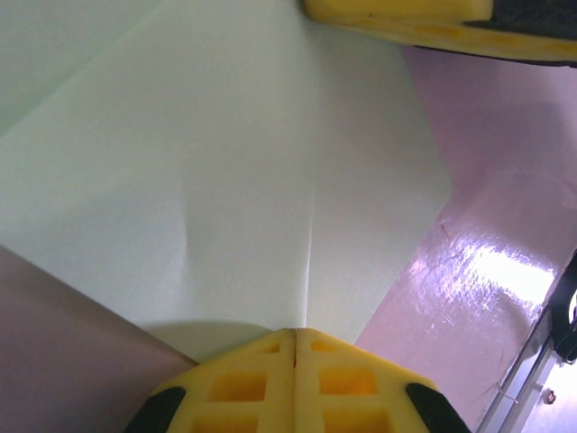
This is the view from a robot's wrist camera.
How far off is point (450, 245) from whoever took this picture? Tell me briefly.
Point (450, 245) lies at roughly 5.4 inches from the camera.
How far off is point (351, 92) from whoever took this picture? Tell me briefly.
Point (351, 92) lies at roughly 3.6 inches from the camera.
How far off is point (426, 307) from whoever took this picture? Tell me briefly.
Point (426, 307) lies at roughly 5.2 inches from the camera.
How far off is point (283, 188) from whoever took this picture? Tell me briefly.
Point (283, 188) lies at roughly 3.3 inches from the camera.
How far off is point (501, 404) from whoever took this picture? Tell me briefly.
Point (501, 404) lies at roughly 7.9 inches from the camera.
